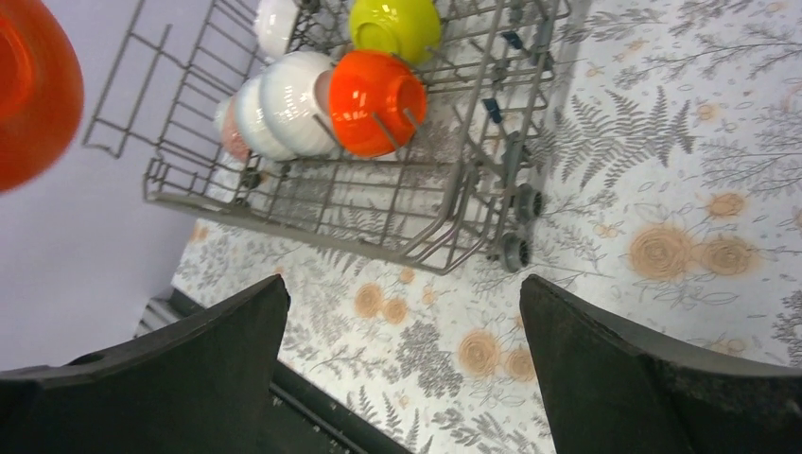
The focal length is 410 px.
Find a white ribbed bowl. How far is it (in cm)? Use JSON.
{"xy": [296, 78], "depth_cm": 42.7}
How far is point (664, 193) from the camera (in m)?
0.326
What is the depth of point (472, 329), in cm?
38.5
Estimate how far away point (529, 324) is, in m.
0.138
